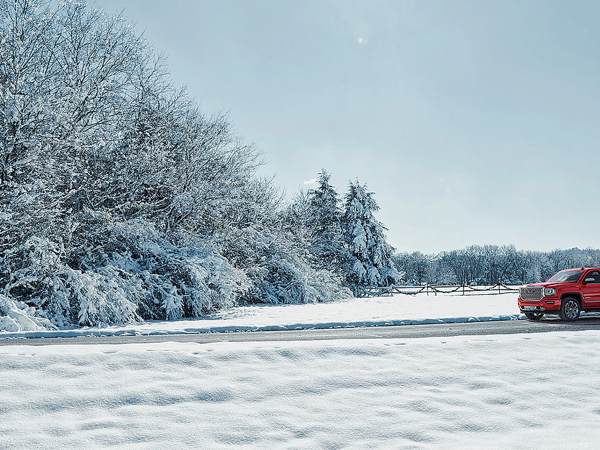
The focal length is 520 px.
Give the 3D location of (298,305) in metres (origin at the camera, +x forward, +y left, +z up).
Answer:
(27.46, 0.06, -4.16)

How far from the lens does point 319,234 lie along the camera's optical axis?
153ft

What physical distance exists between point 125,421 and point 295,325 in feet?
31.9

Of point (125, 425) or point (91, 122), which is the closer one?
point (125, 425)

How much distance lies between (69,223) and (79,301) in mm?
3117

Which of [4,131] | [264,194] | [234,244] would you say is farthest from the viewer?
[264,194]

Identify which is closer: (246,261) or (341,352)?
(341,352)

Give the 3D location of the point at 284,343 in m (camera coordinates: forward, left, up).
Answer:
(7.97, 0.21, -1.78)

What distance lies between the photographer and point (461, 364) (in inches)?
284

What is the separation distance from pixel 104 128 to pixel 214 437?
1783 centimetres

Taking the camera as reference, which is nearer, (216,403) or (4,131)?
(216,403)

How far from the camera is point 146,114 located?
2315cm

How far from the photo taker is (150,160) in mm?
21802

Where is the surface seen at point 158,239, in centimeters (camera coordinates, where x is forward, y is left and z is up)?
(2153, 559, -56)

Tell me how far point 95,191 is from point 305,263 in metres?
13.3

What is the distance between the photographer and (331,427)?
527cm

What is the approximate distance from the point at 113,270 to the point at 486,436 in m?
15.8

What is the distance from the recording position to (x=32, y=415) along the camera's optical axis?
17.6 feet

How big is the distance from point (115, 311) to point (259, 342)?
9933 mm

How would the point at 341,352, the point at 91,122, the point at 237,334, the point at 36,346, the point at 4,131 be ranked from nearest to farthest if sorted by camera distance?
the point at 341,352
the point at 36,346
the point at 237,334
the point at 4,131
the point at 91,122

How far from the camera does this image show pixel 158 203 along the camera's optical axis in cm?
2255

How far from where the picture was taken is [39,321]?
1514 centimetres

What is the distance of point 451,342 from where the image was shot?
27.9ft
